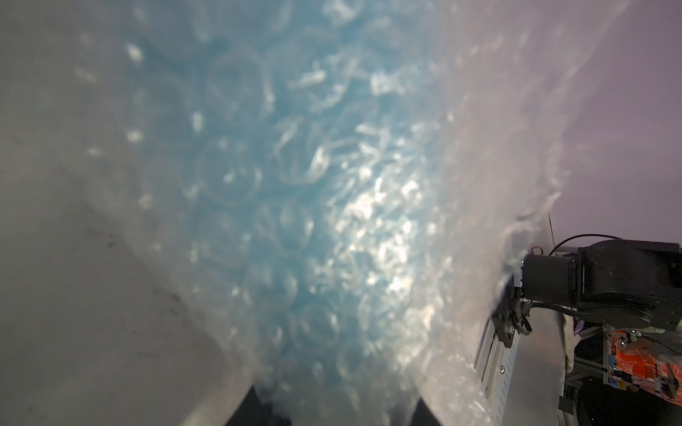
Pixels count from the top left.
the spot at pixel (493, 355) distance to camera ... 0.309 metres
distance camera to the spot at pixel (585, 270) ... 0.300 metres
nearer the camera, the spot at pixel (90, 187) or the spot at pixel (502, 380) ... the spot at pixel (90, 187)
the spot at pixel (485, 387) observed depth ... 0.284 metres
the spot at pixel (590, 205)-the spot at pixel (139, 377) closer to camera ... the spot at pixel (139, 377)
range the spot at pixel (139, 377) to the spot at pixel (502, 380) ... 0.411 metres
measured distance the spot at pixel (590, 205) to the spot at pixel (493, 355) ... 0.494 metres
